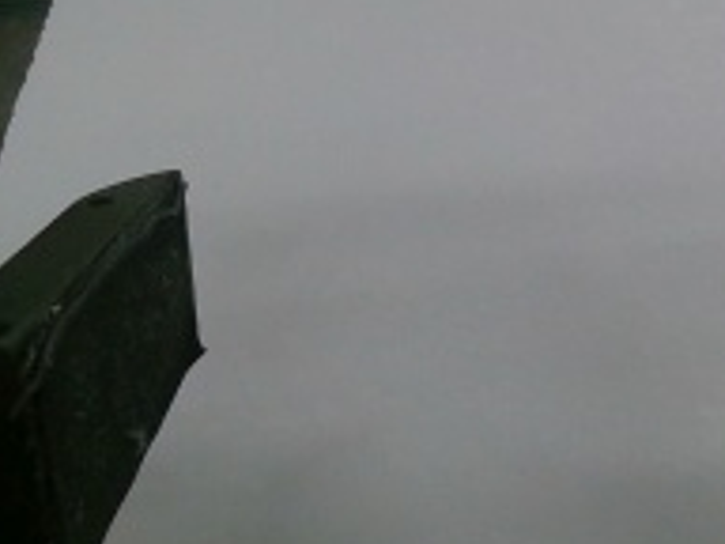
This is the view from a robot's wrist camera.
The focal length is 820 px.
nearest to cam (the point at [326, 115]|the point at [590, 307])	the point at [590, 307]
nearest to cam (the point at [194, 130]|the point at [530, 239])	the point at [530, 239]
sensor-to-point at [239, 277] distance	0.161 m
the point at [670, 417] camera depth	0.135 m
